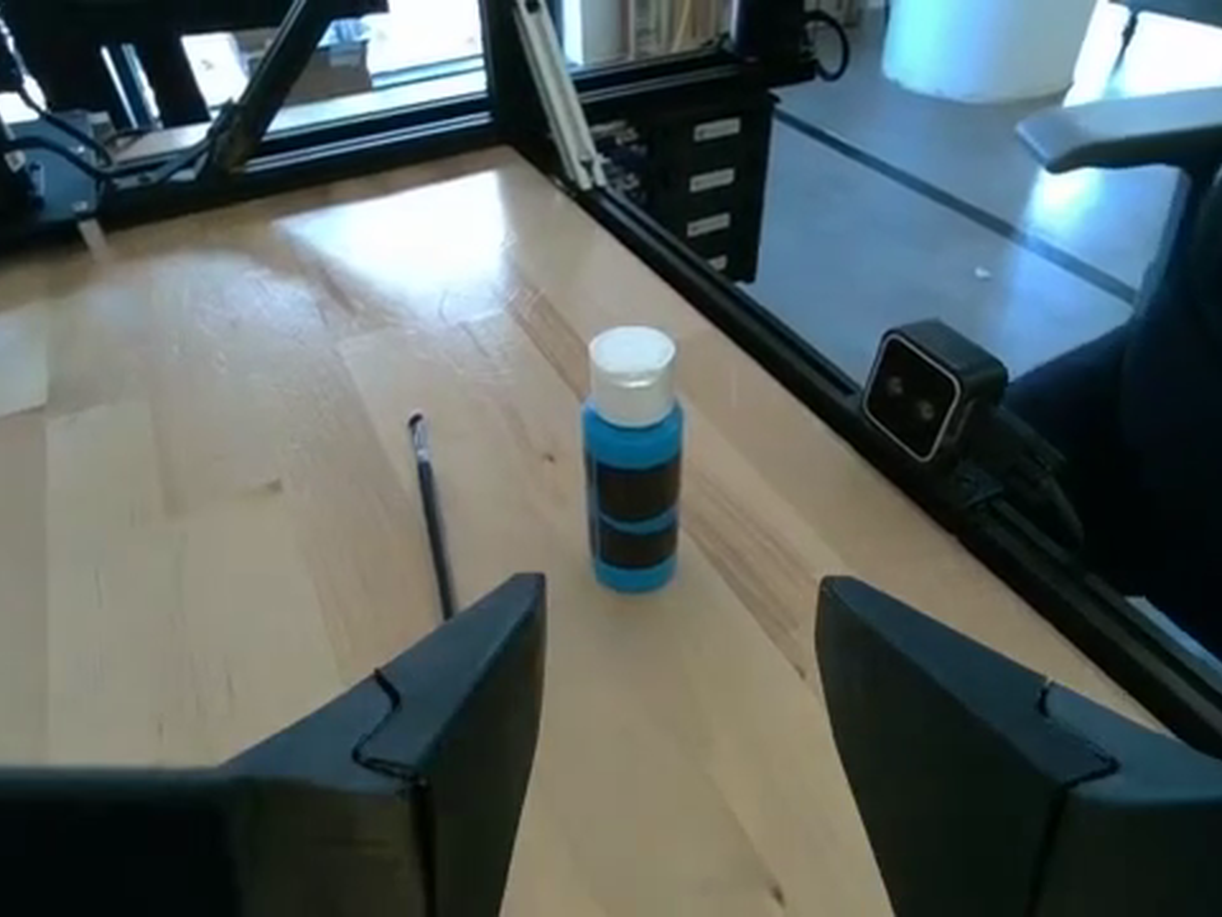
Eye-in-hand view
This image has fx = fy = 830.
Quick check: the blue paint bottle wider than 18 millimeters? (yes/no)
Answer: yes
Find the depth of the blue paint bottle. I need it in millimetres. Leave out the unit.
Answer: 257
